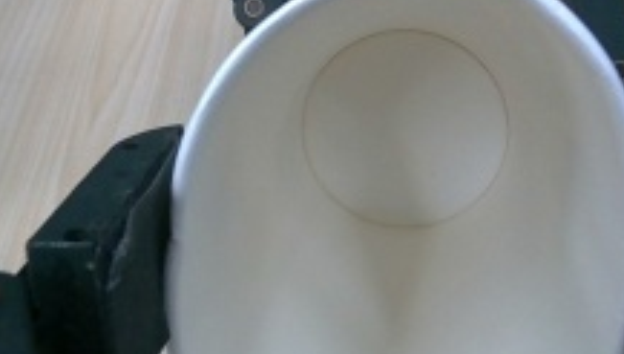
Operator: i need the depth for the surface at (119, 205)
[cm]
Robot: 7.3 cm
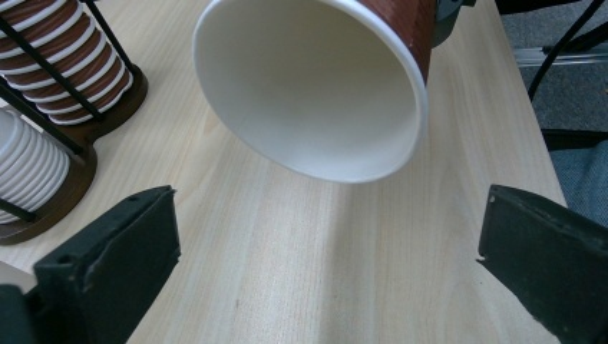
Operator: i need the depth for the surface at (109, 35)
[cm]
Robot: 28.7 cm
